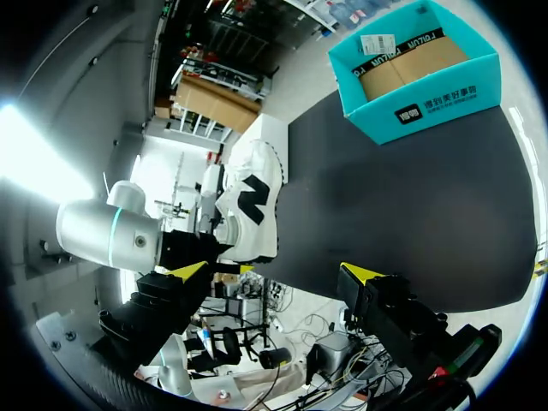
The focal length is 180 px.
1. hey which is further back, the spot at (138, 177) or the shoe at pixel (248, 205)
spot at (138, 177)
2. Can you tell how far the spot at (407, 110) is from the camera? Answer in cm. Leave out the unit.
25.6
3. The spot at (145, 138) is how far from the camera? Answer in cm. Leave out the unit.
396.8
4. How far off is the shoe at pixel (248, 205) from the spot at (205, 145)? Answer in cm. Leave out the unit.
525.5
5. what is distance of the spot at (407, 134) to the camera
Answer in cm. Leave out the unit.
33.0
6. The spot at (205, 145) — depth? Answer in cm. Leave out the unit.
492.6
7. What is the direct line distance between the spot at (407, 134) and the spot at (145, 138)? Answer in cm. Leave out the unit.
565.0
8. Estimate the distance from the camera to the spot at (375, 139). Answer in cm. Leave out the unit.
38.4
